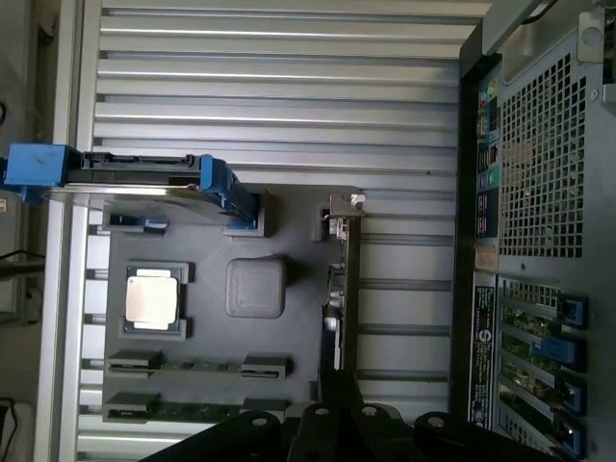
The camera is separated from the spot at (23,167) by 7 in.
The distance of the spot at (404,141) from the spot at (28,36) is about 48 in.
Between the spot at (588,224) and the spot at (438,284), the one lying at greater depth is the spot at (438,284).
